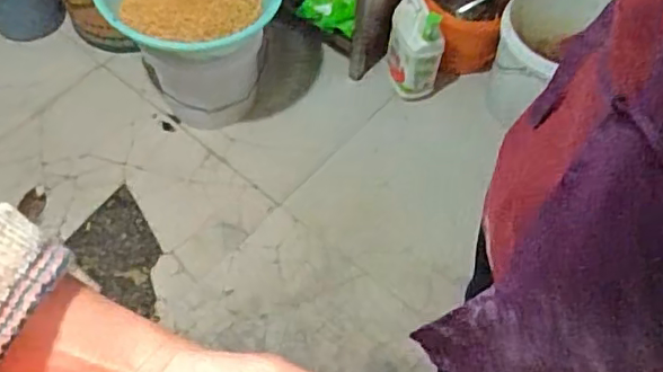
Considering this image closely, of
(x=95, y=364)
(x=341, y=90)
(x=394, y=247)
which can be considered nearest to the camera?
(x=95, y=364)

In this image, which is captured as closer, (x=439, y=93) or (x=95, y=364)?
(x=95, y=364)

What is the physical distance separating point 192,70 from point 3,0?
0.529m

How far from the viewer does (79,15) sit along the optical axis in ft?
5.026

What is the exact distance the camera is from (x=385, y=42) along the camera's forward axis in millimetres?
1538

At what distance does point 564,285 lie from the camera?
0.451 m

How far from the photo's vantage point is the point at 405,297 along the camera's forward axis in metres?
1.351

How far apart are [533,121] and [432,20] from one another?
89.8cm

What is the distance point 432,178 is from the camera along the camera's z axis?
1419 mm

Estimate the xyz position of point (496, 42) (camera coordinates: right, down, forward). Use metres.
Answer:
(0.365, -0.317, 1.459)

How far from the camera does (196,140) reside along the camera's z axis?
1450 millimetres

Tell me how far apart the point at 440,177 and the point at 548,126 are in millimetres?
942

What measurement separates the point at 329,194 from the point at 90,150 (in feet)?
1.824

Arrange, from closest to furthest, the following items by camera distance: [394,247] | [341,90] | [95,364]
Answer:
[95,364] < [394,247] < [341,90]

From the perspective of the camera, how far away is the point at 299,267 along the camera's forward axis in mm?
1354

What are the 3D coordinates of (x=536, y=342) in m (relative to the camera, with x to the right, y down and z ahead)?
(0.155, 0.118, 0.494)

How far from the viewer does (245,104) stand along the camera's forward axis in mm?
1455

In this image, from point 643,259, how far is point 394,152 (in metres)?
1.079

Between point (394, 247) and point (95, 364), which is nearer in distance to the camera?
point (95, 364)

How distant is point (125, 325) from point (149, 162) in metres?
1.164

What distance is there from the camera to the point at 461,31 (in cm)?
145.9

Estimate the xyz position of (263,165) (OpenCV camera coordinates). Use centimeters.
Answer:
(-15.4, -4.7, 148.0)

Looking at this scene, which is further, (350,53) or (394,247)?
(350,53)
